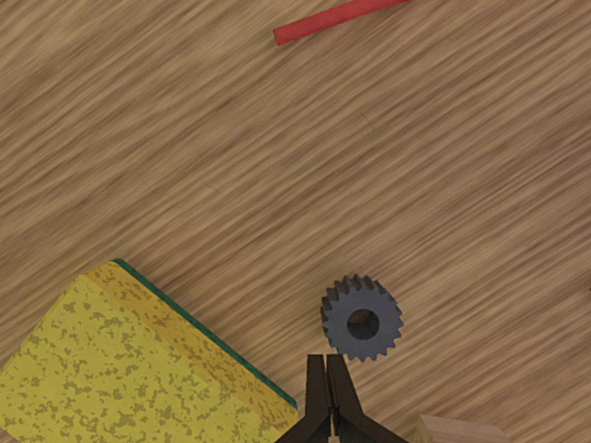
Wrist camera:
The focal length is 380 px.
Estimate depth: the gear at pixel <367, 330>. Use m. A rough figure will do.
0.16
How far away does the sponge at pixel <134, 390> sit from the point where this was shot? Use m. A rough figure will do.
0.14
Range to the spot at pixel <193, 179>? Use m. A rough figure will do.
0.17
If I drew a straight line from the gear at pixel <367, 330> to the sponge at pixel <134, 390>, how long would it be? Use m. A rough figure will do.
0.10
how far is it the spot at pixel <296, 146> to the spot at pixel <508, 66>
Use m. A rough figure will do.
0.10
